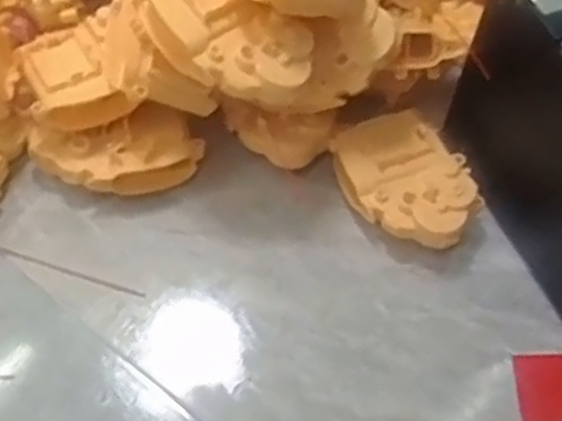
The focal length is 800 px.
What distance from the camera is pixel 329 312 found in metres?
0.482

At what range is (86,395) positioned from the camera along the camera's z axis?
1.455 feet

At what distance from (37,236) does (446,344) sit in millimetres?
258

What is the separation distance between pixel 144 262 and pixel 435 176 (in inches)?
7.37

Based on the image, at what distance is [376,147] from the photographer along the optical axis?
1.669 feet

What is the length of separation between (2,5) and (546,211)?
35.8cm

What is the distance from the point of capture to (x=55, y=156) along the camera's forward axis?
502mm

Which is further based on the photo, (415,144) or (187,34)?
(415,144)

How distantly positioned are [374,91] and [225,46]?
146 millimetres

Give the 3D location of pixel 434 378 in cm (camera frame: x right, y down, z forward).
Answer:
(8.9, 9.8, 45.8)

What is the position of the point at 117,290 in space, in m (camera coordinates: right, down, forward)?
(-0.098, 0.048, 0.481)

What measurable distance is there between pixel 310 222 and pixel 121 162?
0.123 meters

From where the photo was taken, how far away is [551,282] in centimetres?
48.8

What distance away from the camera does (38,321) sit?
1.531ft

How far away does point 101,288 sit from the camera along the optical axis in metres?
0.482

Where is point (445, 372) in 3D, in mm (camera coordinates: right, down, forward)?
(96, 95, 461)

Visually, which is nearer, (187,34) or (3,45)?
(187,34)

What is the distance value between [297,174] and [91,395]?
191 mm

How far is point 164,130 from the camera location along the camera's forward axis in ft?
1.660

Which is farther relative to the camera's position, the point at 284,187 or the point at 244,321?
the point at 284,187

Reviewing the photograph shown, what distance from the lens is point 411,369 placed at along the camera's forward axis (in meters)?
0.461
